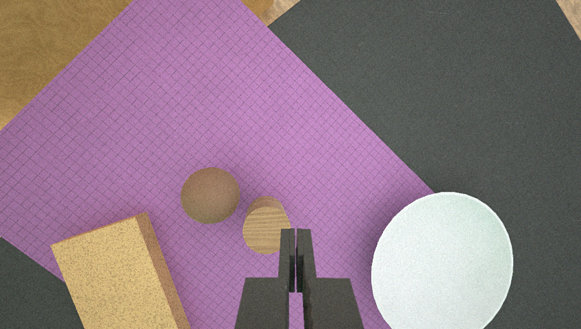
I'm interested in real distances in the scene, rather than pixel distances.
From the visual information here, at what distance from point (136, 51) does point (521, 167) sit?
0.502 metres

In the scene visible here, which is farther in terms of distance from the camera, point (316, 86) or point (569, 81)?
point (569, 81)

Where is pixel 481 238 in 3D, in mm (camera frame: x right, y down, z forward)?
(240, 93, 282)

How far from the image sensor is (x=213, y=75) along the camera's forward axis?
25.3cm

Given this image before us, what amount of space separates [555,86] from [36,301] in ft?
2.250

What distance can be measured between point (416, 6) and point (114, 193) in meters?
0.419

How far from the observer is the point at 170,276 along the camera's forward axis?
0.824 ft

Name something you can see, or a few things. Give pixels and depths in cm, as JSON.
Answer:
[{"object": "bowl", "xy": [442, 264], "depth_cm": 29.2}, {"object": "ball", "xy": [209, 195], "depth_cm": 20.2}, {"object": "cylinder", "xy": [264, 225], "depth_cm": 20.8}, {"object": "box", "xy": [120, 277], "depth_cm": 22.5}]

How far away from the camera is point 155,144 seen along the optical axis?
0.812 feet

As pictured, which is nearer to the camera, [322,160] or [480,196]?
[322,160]

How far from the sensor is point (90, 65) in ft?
0.778

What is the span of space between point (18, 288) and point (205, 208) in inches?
9.03

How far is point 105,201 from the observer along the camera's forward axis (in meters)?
0.243

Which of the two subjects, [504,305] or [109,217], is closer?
[109,217]

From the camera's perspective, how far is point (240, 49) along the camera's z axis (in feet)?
0.839

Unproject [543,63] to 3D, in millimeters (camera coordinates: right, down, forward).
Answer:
(345, -138, 307)

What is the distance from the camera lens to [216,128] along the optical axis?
25.5 cm

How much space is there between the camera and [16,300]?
0.235 metres
